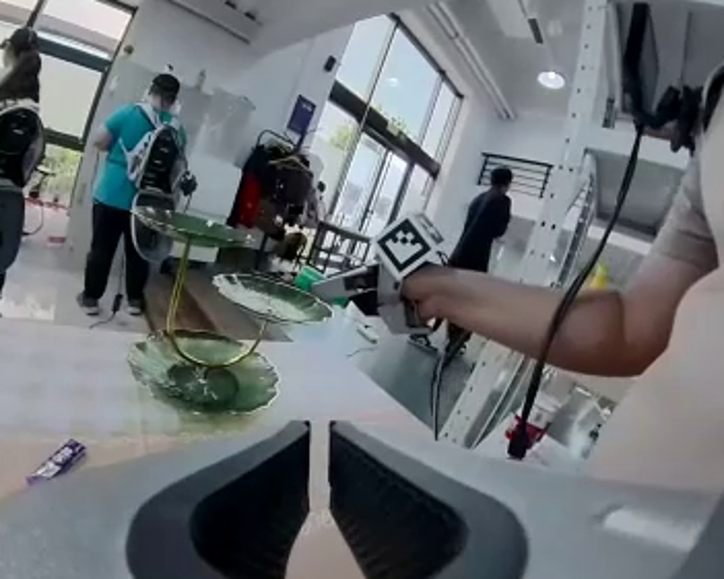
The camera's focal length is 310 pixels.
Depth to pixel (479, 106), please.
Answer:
6079 mm.
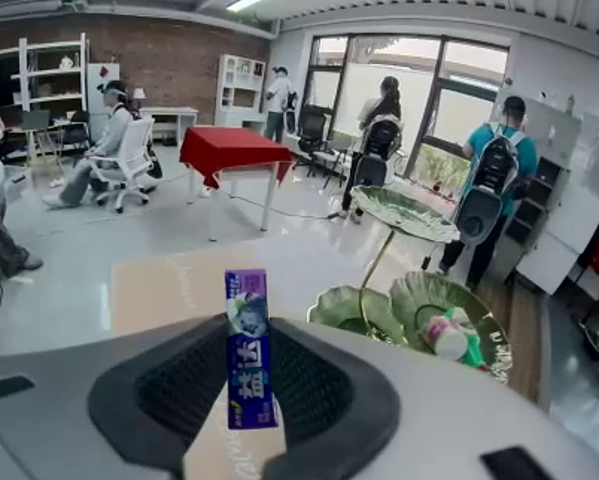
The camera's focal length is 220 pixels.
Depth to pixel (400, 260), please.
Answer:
2238 mm.
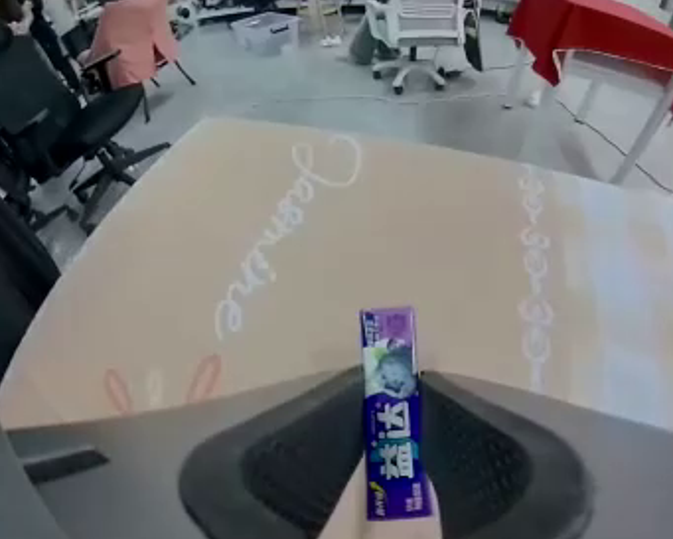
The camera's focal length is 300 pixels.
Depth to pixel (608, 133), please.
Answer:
1305 mm.
